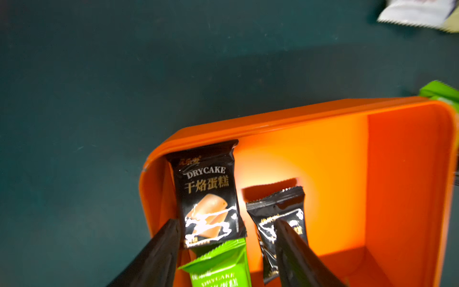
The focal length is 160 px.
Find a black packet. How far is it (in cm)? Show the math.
Pixel: (203, 165)
Opposite edges: (176, 200), (235, 190)
Apparent span = √((235 - 176)² + (200 - 190)²) = 60 px
Physical span ≈ 4.1 cm
Depth = focal length × physical span / apparent span = 160 × 4.1 / 60 = 10.9 cm
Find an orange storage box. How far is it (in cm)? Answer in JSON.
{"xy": [368, 153], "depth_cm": 14.6}
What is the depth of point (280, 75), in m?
0.130
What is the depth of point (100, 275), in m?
0.154
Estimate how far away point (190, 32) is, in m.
0.121
